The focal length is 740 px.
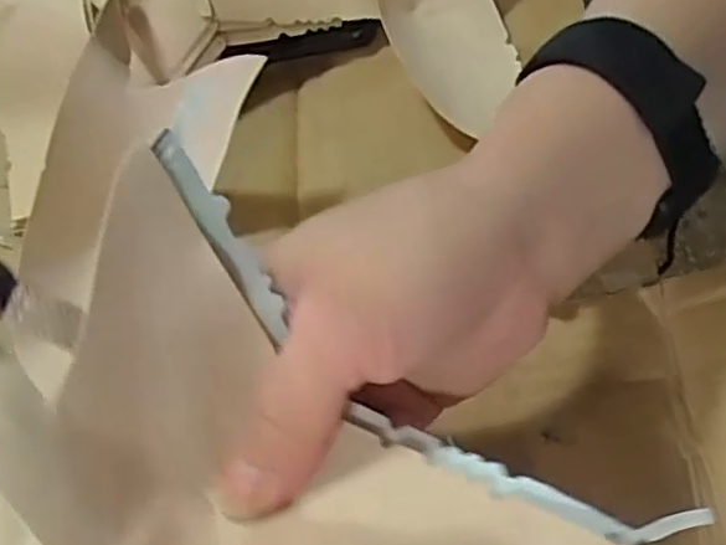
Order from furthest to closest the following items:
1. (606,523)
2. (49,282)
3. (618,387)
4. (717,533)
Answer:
(49,282)
(618,387)
(717,533)
(606,523)

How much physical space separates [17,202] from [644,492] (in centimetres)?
28.5

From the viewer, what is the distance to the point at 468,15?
0.37m

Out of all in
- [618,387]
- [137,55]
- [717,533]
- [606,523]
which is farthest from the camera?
[137,55]

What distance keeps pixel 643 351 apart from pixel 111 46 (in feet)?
0.79

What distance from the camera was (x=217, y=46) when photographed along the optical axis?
0.35 meters

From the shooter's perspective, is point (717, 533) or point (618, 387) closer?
point (717, 533)

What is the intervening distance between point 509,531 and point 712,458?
11.2 cm

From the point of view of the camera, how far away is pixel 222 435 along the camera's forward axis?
0.616 feet

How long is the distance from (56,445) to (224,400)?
0.131 feet

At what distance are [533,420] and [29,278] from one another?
0.667ft

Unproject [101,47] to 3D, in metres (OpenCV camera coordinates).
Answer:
(-0.103, -0.087, 0.310)

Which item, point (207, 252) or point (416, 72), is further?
point (416, 72)

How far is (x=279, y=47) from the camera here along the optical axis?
36.1cm

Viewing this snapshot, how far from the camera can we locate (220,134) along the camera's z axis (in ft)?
1.02

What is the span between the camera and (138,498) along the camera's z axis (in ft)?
0.57

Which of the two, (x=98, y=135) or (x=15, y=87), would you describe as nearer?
(x=98, y=135)

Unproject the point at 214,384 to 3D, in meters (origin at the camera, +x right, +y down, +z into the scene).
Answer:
(-0.038, 0.029, 0.189)

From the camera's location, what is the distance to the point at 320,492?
18.2 cm

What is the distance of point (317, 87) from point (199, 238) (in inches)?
7.70

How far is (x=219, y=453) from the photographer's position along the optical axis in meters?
0.19

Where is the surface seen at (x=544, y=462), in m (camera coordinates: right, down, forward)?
(0.063, 0.066, 0.249)

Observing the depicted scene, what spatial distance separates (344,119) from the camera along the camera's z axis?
35.3 cm
